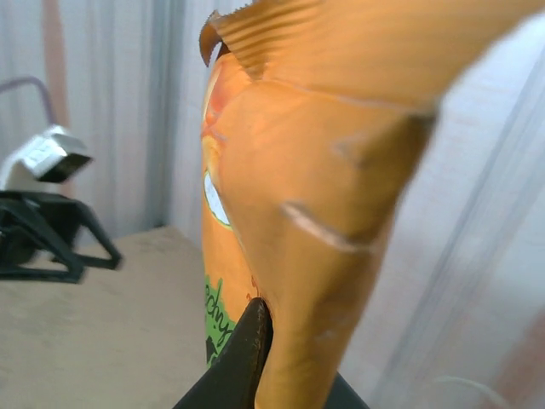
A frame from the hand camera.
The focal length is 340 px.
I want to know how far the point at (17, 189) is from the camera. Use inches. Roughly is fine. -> about 12 inches
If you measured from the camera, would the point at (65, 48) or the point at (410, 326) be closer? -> the point at (410, 326)
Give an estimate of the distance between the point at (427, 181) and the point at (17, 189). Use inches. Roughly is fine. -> about 19 inches
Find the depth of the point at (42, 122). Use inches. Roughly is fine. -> about 29 inches
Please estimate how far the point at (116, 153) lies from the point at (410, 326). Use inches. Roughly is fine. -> about 32 inches
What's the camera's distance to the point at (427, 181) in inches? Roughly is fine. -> about 19 inches
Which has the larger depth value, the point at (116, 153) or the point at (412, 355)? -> the point at (116, 153)
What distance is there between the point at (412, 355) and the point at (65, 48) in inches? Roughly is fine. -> about 36 inches
